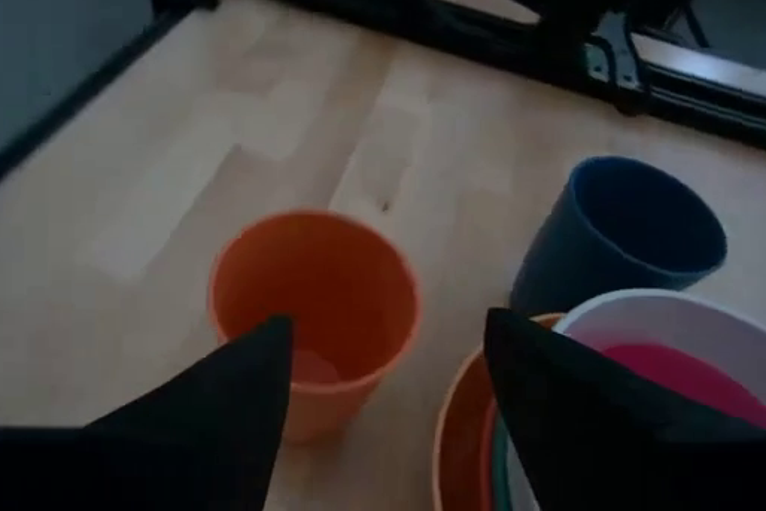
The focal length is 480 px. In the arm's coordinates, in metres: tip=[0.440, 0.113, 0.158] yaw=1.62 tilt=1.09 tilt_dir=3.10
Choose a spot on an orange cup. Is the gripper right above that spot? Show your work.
Orange cup: at (309, 267)
Going straight down, the gripper lands at: (308, 503)
Offset right in the picture ~ -0.012 m
Offset up in the picture ~ 0.083 m
Picture right, in the arm's axes = (cos(yaw), sin(yaw)) = (cos(1.62), sin(1.62)) = (-0.049, 0.999)
Picture up, in the arm's axes = (-sin(yaw), cos(yaw)) = (-0.999, -0.049)
Move = offset right * picture right + offset up * picture up = -0.012 * (-0.049, 0.999) + 0.083 * (-0.999, -0.049) = (-0.082, -0.016) m
Target = tip + move = (0.440, 0.113) + (-0.082, -0.016) = (0.358, 0.097) m
Distance to move = sqrt((-0.082)**2 + (-0.016)**2) = 0.084 m
Lined up (within 0.02 m)? 0.084 >= 0.02, so no
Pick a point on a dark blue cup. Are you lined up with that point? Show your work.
Dark blue cup: at (629, 234)
Going straight down, the gripper lands at: (308, 503)
Offset right in the picture ~ 0.168 m
Offset up in the picture ~ 0.127 m
Picture right, in the arm's axes = (cos(yaw), sin(yaw)) = (cos(1.62), sin(1.62)) = (-0.049, 0.999)
Picture up, in the arm's axes = (-sin(yaw), cos(yaw)) = (-0.999, -0.049)
Move = offset right * picture right + offset up * picture up = 0.168 * (-0.049, 0.999) + 0.127 * (-0.999, -0.049) = (-0.135, 0.162) m
Target = tip + move = (0.440, 0.113) + (-0.135, 0.162) = (0.305, 0.275) m
Distance to move = sqrt((-0.135)**2 + 0.162**2) = 0.211 m
Lined up (within 0.02 m)? 0.211 >= 0.02, so no
